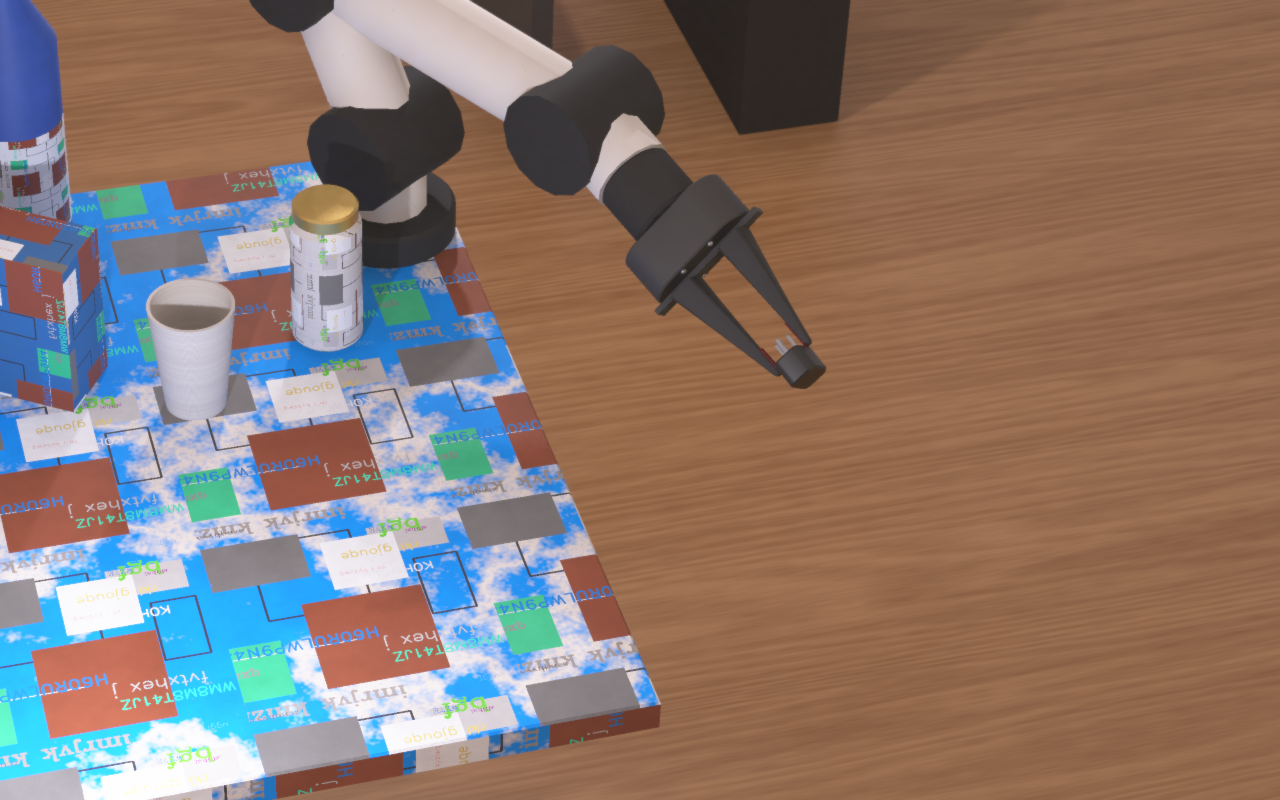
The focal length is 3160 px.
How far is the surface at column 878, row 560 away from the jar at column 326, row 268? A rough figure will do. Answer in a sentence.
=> The straight-line distance between the surface at column 878, row 560 and the jar at column 326, row 268 is 1.5 m.
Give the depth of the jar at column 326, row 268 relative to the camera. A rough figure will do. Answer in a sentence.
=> The range from the camera to the jar at column 326, row 268 is 2.8 m.
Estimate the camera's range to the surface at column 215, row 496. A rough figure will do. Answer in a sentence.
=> The scene depth at the surface at column 215, row 496 is 2.7 m.
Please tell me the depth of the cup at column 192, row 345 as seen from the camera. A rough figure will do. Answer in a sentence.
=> Measured from the camera, the cup at column 192, row 345 is 2.7 m away.
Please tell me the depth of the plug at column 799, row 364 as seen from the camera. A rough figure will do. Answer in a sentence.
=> In camera coordinates, the plug at column 799, row 364 has a depth of 2.7 m.
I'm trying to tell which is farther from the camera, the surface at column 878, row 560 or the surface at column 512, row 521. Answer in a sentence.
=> Between the surface at column 512, row 521 and the surface at column 878, row 560, the one that lies farther from the camera is the surface at column 878, row 560.
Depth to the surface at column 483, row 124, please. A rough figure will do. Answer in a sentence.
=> The surface at column 483, row 124 lies at roughly 4.8 m from the camera.
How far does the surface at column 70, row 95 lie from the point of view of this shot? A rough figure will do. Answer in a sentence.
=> The surface at column 70, row 95 has a depth from the camera of 4.8 m.
